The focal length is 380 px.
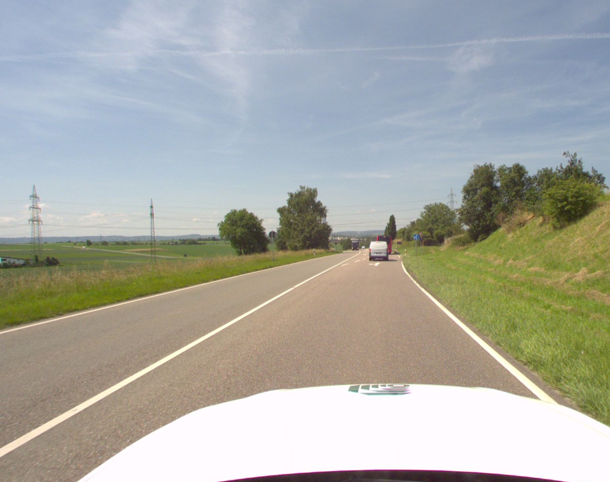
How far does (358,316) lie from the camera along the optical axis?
7.99m

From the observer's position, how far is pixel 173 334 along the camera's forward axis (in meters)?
7.04

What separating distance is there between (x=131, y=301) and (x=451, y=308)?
28.4 ft

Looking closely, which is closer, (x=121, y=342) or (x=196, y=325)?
(x=121, y=342)

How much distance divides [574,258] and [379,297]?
7291 millimetres

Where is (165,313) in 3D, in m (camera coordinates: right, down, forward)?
(-3.08, 1.64, 9.37)

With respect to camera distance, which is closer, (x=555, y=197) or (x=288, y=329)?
(x=288, y=329)

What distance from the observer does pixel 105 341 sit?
22.3ft

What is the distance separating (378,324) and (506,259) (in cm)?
1325

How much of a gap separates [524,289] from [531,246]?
7174mm

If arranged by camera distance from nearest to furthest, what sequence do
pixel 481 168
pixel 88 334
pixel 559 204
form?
pixel 88 334 → pixel 559 204 → pixel 481 168

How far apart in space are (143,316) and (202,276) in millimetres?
9200

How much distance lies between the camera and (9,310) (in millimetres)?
9324

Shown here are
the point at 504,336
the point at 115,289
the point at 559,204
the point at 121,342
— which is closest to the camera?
the point at 504,336

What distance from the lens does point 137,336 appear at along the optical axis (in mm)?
7062

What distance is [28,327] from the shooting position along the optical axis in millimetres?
8100

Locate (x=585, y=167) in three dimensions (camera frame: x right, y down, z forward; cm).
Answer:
(3558, -927, 4207)

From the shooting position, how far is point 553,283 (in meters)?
10.7

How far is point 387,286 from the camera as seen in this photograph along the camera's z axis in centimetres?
1349

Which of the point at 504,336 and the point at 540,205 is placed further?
the point at 540,205

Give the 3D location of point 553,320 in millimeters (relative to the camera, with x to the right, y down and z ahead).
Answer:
(4375, 1388, 5918)

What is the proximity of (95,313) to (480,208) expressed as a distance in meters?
47.5

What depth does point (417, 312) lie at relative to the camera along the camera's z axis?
317 inches
